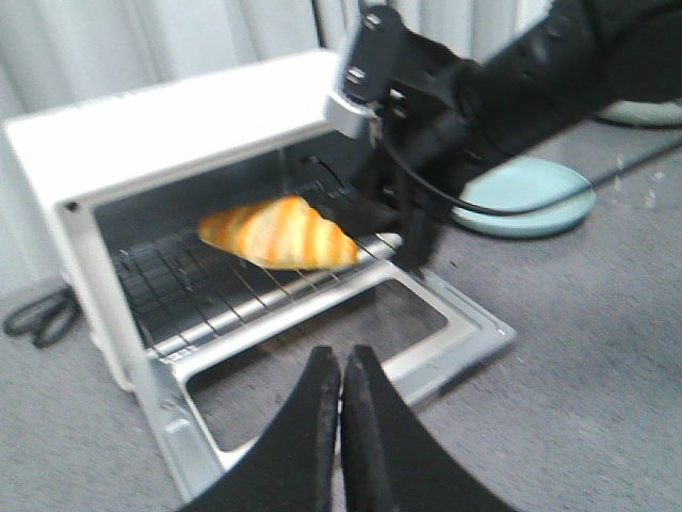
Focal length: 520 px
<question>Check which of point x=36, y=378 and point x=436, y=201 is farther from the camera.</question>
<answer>Point x=36, y=378 is more distant.</answer>
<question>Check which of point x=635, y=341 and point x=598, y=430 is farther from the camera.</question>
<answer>Point x=635, y=341 is more distant.</answer>
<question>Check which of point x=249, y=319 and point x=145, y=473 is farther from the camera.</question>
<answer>Point x=249, y=319 is more distant.</answer>
